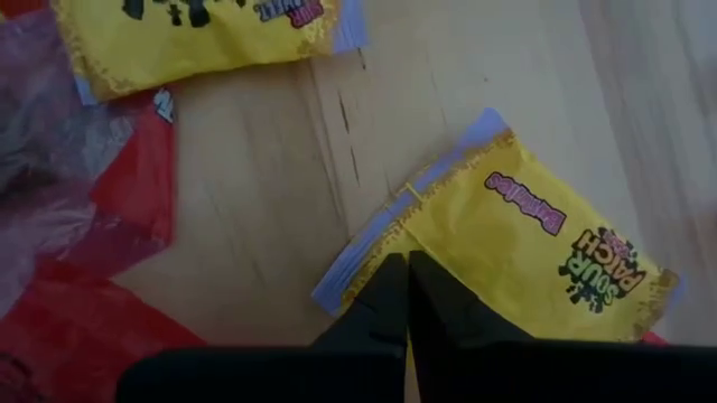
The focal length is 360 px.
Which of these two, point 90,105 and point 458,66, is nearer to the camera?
point 90,105

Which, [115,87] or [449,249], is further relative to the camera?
[449,249]

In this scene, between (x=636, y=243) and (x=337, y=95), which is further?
(x=636, y=243)

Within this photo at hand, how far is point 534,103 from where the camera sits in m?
0.13

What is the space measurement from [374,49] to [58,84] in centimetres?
8.4

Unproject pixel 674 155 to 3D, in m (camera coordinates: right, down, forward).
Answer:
(0.125, -0.019, 0.144)

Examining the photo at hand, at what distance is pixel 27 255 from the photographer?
0.09 metres

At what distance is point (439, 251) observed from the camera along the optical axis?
107 mm

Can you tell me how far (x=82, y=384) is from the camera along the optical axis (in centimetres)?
8.2

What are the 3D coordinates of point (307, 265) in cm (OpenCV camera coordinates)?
(-1.6, 1.8, 10.5)

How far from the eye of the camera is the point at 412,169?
4.53 inches

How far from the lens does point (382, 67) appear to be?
0.12 m

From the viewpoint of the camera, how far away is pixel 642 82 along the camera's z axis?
0.14 metres

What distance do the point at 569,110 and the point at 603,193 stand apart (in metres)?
0.03

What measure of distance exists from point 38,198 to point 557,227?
0.13 m

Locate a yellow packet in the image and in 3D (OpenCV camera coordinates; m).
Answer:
(527,242), at (0.047, 0.011, 0.104)

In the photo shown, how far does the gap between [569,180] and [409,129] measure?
0.06 m

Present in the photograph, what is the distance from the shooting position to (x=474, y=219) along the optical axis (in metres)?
0.11
